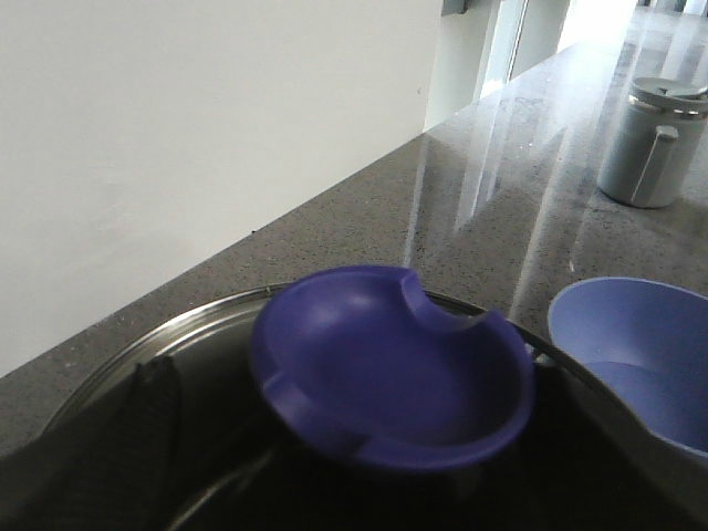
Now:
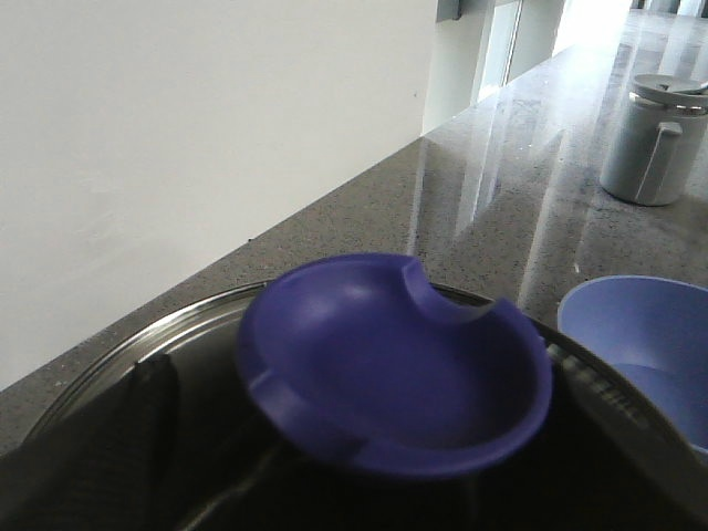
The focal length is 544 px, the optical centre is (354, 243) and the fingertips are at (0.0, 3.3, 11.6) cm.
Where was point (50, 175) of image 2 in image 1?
[64, 167]
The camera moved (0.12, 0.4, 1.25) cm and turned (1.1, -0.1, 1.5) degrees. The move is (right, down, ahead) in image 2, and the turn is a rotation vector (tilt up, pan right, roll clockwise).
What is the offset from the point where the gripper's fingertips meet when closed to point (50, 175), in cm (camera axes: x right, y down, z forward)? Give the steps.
In image 1: (64, 167)
Lens distortion: small
Without the rotation = (64, 167) rotated by (-1.1, 0.1, -1.5) degrees = (64, 185)
Shift in x = 64 - 50 = 14 px
Pixels from centre = 64 - 354 = -290 px
Depth = (focal length * move right - pixels from centre * move ahead) / shift = (544 * 0.12 - (-290) * 1.25) / 14 = (65.28 - (-362.5)) / 14 = 427.78 / 14 = 30.6 cm
Right of the camera ≈ -16.9 cm
Down from the camera ≈ -3.8 cm
Offset = (right, down, depth) - fingertips = (-16.9, -3.8, 30.6) - (0.0, 3.3, 11.6) = (-16.9, -7.1, 19.0) cm
Between the fingers? no
